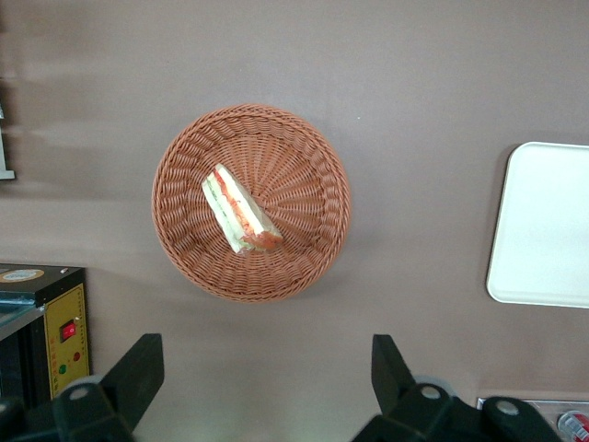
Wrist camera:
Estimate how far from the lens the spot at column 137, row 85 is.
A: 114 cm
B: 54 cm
B

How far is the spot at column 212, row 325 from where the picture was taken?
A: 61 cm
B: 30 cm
A

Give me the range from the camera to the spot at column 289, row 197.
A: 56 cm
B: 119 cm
A

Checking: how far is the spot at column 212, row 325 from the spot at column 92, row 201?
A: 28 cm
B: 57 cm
A

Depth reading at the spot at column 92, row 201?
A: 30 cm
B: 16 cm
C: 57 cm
C

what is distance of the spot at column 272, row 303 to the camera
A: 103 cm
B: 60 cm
B

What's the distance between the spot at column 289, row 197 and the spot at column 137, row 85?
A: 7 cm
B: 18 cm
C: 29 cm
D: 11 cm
C

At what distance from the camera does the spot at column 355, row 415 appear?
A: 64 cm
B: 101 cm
A

